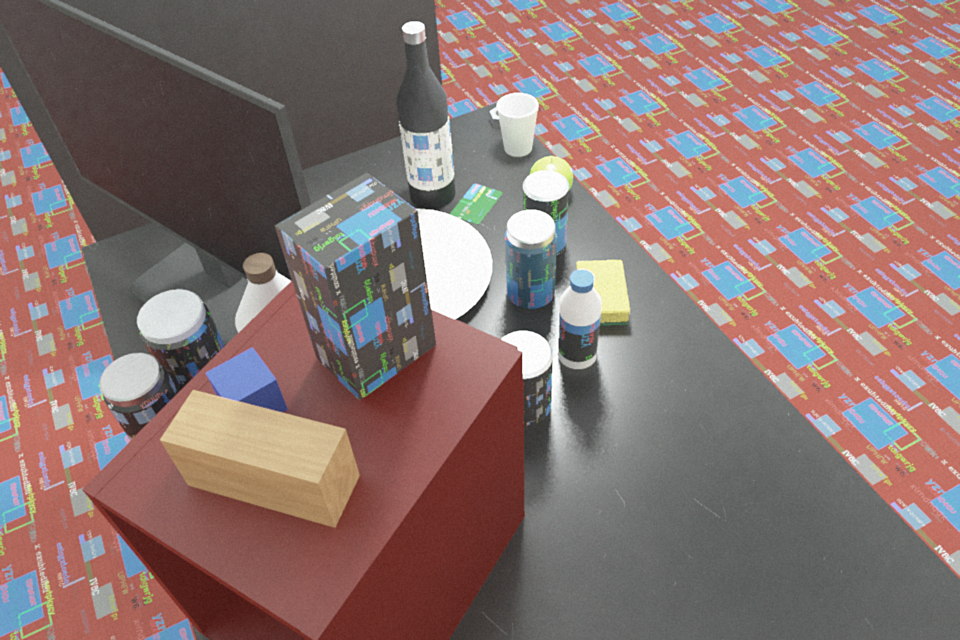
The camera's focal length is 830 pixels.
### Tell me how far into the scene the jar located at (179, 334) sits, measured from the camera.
3 feet

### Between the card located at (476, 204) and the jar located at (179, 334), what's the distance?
2 feet

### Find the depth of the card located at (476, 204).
4 feet

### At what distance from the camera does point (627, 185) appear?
8 feet

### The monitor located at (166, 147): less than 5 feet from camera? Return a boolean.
true

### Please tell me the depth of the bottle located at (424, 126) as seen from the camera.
4 feet

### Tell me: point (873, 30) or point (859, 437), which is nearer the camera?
point (859, 437)

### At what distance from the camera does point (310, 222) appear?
2 feet

